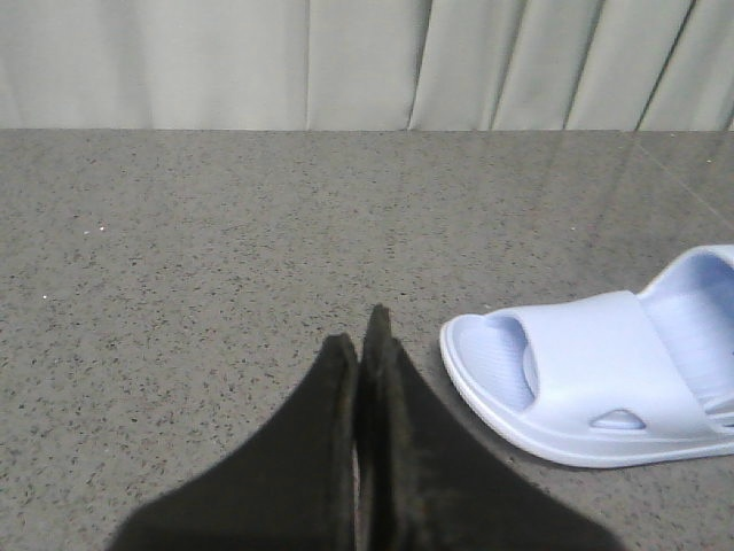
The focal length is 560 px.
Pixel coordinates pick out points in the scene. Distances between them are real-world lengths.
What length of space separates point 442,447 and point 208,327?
0.329 meters

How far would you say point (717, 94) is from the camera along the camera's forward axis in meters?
0.691

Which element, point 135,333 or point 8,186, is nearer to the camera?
point 135,333

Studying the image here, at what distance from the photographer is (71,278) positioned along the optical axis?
41.2 cm

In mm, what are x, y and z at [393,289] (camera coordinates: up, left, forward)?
(-30, -20, 430)

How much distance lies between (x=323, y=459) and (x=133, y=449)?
0.914 feet

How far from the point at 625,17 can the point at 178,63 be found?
0.474 m

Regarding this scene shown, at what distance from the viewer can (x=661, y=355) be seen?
315 millimetres

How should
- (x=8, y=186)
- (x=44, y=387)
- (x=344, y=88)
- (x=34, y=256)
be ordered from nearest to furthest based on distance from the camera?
(x=44, y=387), (x=34, y=256), (x=8, y=186), (x=344, y=88)

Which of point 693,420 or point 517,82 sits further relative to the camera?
point 517,82

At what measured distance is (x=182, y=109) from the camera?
0.601 meters

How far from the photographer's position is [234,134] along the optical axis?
0.614 meters

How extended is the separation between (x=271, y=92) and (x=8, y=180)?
260 millimetres

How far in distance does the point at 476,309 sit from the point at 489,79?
1.041ft

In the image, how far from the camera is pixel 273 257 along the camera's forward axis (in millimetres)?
451

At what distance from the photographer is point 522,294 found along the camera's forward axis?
0.437 metres

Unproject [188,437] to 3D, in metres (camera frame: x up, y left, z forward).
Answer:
(-0.105, 0.100, 0.315)

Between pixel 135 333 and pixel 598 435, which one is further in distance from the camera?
pixel 135 333

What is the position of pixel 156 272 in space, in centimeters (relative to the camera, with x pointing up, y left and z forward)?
(-1.7, 15.9, 42.5)

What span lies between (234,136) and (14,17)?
22.1 cm

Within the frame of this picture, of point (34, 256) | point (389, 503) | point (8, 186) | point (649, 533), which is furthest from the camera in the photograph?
point (8, 186)

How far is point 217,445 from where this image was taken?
0.313 m

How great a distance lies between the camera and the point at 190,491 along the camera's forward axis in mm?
62
